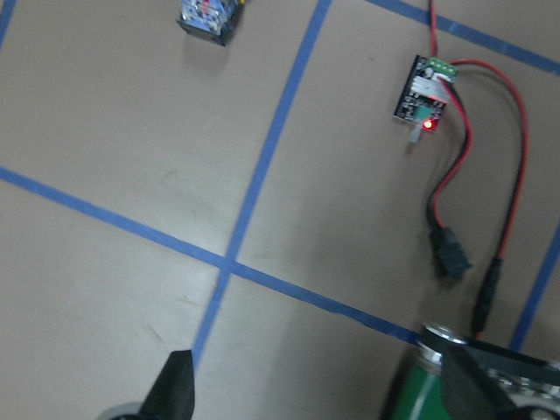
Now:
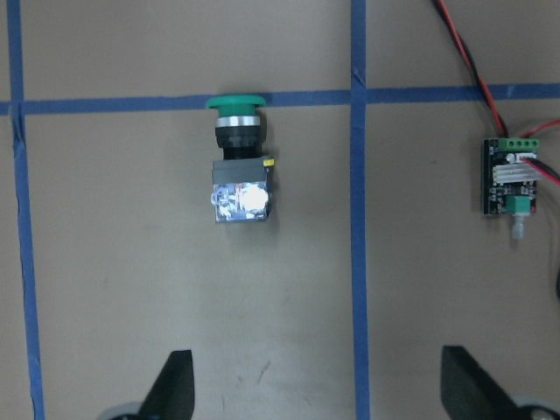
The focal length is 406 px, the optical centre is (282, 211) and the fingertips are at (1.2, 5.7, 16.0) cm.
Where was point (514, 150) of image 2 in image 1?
[435, 69]
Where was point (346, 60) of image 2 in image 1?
out of view
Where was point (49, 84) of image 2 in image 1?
out of view
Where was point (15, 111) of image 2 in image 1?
out of view
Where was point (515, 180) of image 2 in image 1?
[428, 95]
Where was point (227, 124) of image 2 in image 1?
out of view
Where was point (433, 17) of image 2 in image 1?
out of view
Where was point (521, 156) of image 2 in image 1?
[438, 75]
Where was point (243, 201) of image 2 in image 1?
[205, 13]
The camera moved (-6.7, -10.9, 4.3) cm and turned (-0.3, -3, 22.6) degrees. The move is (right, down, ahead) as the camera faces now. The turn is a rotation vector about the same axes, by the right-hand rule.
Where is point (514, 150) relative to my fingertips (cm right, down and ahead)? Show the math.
Match in image 1: (435, 69)
Lens distortion: small
Corrected for the turn = (435, 69) rotated by (0.3, 3, -22.6) degrees = (391, 11)
Parallax in y = 11 - 150 = -139 px
Pixels from centre = 11 - 211 = -200 px
Depth = (focal length · move down - pixels from centre · move ahead) / parallax = (406 · (-10.9) - (-200) · 4.3) / (-139) = (-4425.4 - (-860)) / (-139) = -3565.4 / (-139) = 25.7 cm
Right of the camera = (x - centre x) · depth / focal length = (514 - 282) · 25.7 / 406 = 14.7 cm
Down from the camera = (y - centre y) · depth / focal length = (150 - 211) · 25.7 / 406 = -3.9 cm
From the fingertips = (right, down, depth) - fingertips = (14.7, -3.9, 25.7) - (1.2, 5.7, 16.0) = (13.5, -9.6, 9.7) cm
Is that point where the fingertips would close? no
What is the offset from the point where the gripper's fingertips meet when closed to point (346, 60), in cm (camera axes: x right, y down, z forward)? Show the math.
Match in image 1: out of view, so can't triangulate
Estimated depth ≈ 27.1 cm
Right of the camera = (x - centre x) · depth / focal length = (346 - 282) · 27.1 / 406 = 4.3 cm
Down from the camera = (y - centre y) · depth / focal length = (60 - 211) · 27.1 / 406 = -10.1 cm
From the fingertips = (right, down, depth) - fingertips = (4.3, -10.1, 27.1) - (1.2, 5.7, 16.0) = (3.1, -15.8, 11.1) cm
Is that point where the fingertips would close? no
